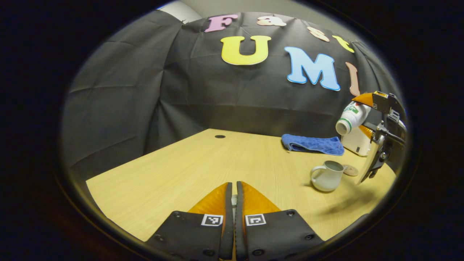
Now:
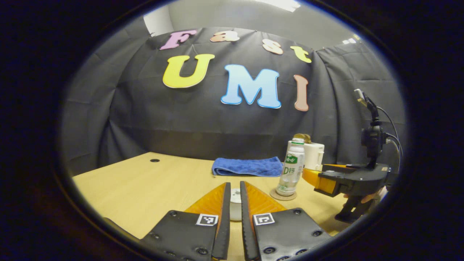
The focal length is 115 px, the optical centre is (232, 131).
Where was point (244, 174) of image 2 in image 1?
[314, 151]
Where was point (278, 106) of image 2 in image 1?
[338, 88]
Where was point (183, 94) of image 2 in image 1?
[246, 71]
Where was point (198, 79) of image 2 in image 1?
[262, 57]
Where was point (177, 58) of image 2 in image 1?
[231, 38]
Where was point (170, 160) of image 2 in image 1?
[236, 135]
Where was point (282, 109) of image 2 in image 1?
[340, 92]
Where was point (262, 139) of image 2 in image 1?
[324, 119]
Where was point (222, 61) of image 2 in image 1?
[278, 43]
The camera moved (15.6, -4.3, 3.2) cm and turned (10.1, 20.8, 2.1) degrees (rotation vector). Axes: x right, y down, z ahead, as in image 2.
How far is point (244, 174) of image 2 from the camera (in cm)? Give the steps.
Same point in image 1: (314, 151)
Lens distortion: too large to triangulate
Depth by eye ≈ 49.9 cm
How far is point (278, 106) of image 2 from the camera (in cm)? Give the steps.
Same point in image 1: (338, 88)
Lens distortion: too large to triangulate
Depth by eye ≈ 68.1 cm
